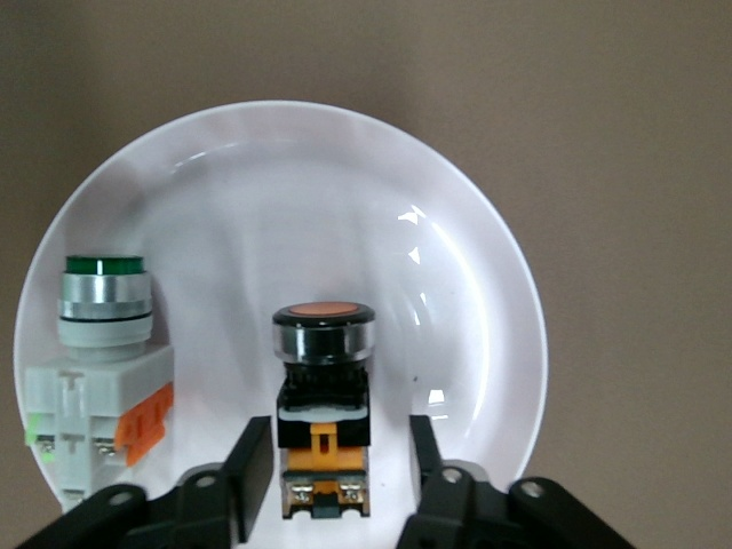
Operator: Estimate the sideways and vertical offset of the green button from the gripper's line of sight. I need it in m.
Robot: Before approaching the green button, the arm must first move 0.083 m left and 0.066 m up.
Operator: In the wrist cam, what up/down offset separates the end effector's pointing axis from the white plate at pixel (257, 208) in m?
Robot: In the gripper frame, the vertical correction needed to align with the white plate is 0.084 m up.
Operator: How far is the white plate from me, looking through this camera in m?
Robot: The white plate lies at roughly 0.162 m from the camera.
